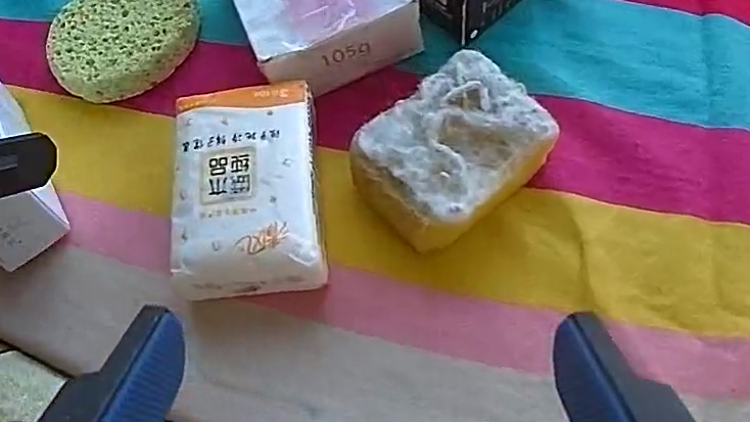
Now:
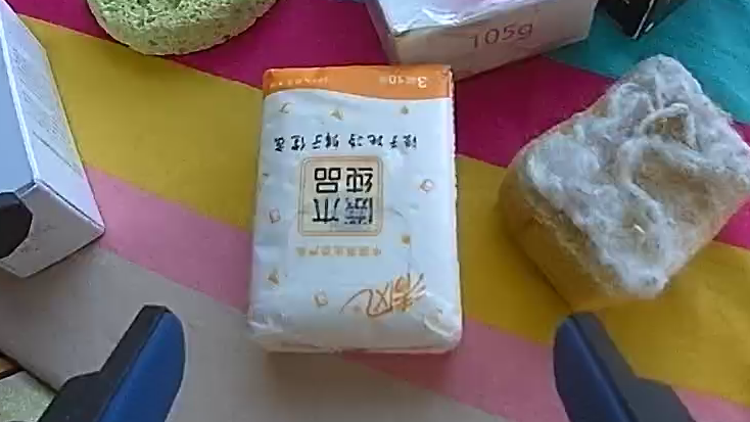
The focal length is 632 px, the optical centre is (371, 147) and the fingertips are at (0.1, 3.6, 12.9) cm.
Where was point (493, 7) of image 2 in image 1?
[331, 33]
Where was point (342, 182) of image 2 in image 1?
[228, 166]
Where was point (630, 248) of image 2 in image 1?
[439, 189]
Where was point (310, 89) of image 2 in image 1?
[205, 107]
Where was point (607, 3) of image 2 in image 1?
[435, 20]
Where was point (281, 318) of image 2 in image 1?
[189, 262]
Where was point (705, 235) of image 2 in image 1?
[506, 176]
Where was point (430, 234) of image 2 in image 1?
[290, 195]
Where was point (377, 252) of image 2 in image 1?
[253, 210]
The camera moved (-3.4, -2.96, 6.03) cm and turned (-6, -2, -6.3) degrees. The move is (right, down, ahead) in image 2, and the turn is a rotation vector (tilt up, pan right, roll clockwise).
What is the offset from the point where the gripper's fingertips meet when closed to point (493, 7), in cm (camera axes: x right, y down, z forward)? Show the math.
Same point in image 1: (331, 33)
Lens distortion: small
Corrected for the turn = (331, 33) rotated by (6, 2, 6.3) degrees = (369, -39)
Parallax in x = 369 − 493 = -124 px
Pixels from centre = 369 − 371 = -2 px
Depth = (focal length × move right − pixels from centre × move ahead) ÷ parallax = (632 × (-3.4) − (-2) × 6.03) ÷ (-124) = (-2148.8 − (-12.06)) ÷ (-124) = -2136.74 ÷ (-124) = 17.2 cm
Right of the camera = (x − centre x) × depth ÷ focal length = (493 − 371) × 17.2 ÷ 632 = 3.3 cm
Down from the camera = (y − centre y) × depth ÷ focal length = (7 − 147) × 17.2 ÷ 632 = -3.8 cm
Offset = (right, down, depth) − fingertips = (3.3, -3.8, 17.2) − (0.1, 3.6, 12.9) = (3.2, -7.4, 4.3) cm
Would closing now pinch that exact spot? no
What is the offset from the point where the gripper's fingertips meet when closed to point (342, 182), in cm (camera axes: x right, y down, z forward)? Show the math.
Same point in image 1: (228, 166)
Lens distortion: small
Corrected for the turn = (228, 166) rotated by (6, 2, 6.3) degrees = (253, 85)
Parallax in y = 85 − 182 = -97 px
Pixels from centre = 85 − 147 = -62 px
Depth = (focal length × move down − pixels from centre × move ahead) ÷ parallax = (632 × (-2.96) − (-62) × 6.03) ÷ (-97) = (-1870.72 − (-373.86)) ÷ (-97) = -1496.86 ÷ (-97) = 15.4 cm
Right of the camera = (x − centre x) × depth ÷ focal length = (342 − 371) × 15.4 ÷ 632 = -0.7 cm
Down from the camera = (y − centre y) × depth ÷ focal length = (182 − 147) × 15.4 ÷ 632 = 0.9 cm
Offset = (right, down, depth) − fingertips = (-0.7, 0.9, 15.4) − (0.1, 3.6, 12.9) = (-0.8, -2.7, 2.5) cm
Would closing now pinch that exact spot? no
